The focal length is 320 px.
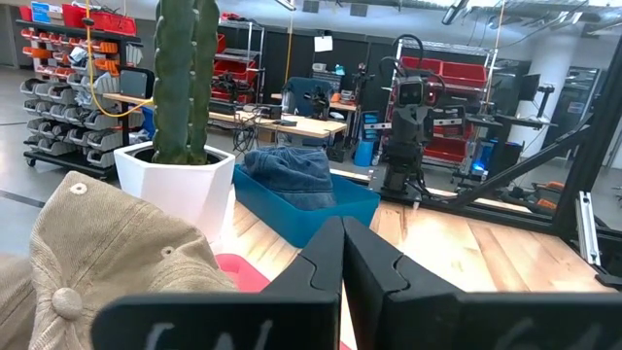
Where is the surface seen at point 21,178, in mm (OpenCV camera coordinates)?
(-2496, 4, 2664)

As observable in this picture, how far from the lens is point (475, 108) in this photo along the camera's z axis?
170.17 inches

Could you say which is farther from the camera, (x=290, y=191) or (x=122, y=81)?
(x=122, y=81)

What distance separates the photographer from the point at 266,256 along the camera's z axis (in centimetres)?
45.9

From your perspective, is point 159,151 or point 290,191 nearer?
point 159,151

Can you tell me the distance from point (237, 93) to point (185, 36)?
8.447 ft

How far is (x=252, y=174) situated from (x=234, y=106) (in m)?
1.874

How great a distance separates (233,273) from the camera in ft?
1.073

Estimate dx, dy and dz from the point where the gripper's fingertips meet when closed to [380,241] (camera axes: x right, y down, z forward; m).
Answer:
(0.008, -0.002, -0.026)

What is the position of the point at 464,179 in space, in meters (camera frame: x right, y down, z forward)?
(2.058, 0.019, 4.286)

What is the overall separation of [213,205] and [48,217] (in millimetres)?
235

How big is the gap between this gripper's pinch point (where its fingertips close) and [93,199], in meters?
0.162

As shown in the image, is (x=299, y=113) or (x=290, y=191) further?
(x=299, y=113)

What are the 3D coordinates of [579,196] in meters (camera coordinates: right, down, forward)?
(0.556, 0.039, 0.650)

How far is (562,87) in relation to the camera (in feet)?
12.905

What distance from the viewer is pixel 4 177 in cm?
264.1

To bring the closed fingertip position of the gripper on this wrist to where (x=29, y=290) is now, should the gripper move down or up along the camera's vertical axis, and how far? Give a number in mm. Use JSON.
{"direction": "down", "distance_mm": 48}

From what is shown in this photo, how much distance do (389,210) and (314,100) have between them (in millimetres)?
2137

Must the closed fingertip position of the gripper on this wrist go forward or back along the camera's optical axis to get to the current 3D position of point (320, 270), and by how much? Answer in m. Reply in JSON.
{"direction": "back", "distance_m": 0.042}

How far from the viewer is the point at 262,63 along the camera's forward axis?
5.205 meters

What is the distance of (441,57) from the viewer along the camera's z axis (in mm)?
4642

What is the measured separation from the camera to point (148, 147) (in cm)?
40.7

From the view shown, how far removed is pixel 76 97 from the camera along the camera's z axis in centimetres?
267.8

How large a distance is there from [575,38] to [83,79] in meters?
5.465

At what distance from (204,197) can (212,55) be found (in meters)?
0.170

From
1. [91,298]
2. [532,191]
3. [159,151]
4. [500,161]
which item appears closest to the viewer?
[91,298]

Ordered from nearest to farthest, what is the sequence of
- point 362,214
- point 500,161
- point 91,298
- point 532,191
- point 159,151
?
point 91,298 → point 159,151 → point 362,214 → point 532,191 → point 500,161
